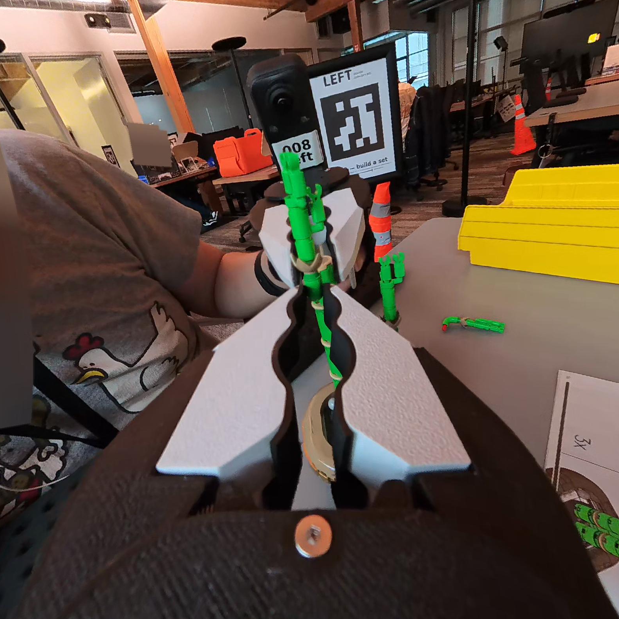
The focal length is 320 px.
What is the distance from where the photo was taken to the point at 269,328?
0.345ft

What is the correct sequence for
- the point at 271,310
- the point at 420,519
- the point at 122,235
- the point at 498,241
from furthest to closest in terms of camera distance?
the point at 498,241
the point at 122,235
the point at 271,310
the point at 420,519

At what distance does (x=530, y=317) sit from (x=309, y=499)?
33.1 centimetres

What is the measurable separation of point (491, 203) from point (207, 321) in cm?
302.7

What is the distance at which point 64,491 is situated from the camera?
0.926ft

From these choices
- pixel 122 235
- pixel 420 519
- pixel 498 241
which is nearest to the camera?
pixel 420 519

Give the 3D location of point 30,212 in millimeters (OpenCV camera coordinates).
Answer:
(-267, -93, 314)

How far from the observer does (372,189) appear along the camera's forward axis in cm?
149.8

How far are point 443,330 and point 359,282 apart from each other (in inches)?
6.10

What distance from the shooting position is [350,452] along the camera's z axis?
7.1 centimetres

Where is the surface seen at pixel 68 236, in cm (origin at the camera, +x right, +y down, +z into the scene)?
(-24.8, -7.5, 33.7)

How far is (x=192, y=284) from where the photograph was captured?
48.0 centimetres

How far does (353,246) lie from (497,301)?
1.076ft

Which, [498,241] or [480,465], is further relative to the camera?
[498,241]

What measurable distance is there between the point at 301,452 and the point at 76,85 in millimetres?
6111

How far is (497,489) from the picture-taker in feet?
0.191

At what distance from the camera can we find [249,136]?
8.729 feet

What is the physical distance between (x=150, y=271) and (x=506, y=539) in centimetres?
46.1

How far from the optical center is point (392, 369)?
0.087 meters

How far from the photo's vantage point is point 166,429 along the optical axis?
0.073m

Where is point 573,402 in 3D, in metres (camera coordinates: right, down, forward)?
(0.230, 0.081, 0.266)

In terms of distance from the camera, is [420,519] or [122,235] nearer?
[420,519]
